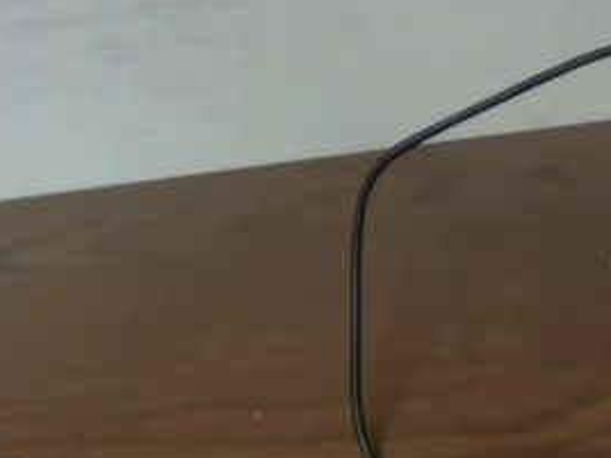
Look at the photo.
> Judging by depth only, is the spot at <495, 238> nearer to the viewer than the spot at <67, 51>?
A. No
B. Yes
B
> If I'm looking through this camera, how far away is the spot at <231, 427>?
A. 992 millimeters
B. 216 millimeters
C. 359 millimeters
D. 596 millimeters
C
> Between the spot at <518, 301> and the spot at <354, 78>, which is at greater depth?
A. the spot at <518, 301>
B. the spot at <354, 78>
B
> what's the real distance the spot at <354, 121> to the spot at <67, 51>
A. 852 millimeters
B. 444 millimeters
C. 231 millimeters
C
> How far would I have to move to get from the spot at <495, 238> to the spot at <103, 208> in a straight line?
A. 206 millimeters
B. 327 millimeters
B
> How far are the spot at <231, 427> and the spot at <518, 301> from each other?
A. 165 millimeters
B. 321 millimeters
A
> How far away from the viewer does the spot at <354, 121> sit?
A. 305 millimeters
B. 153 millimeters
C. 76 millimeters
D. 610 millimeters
D
